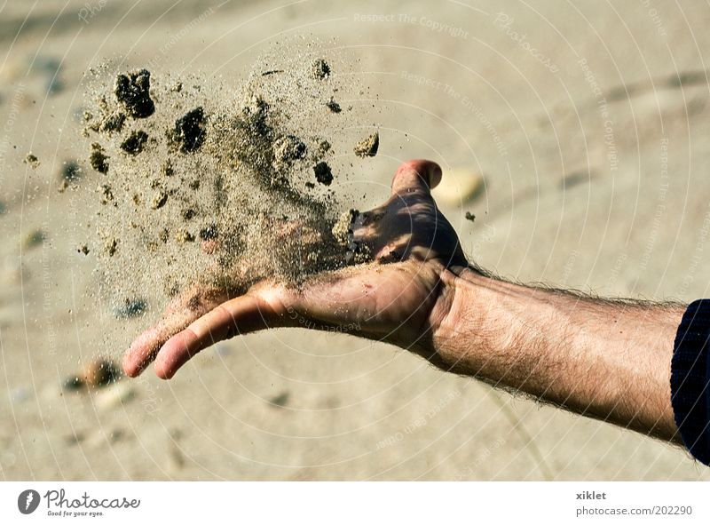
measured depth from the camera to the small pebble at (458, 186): 880 millimeters
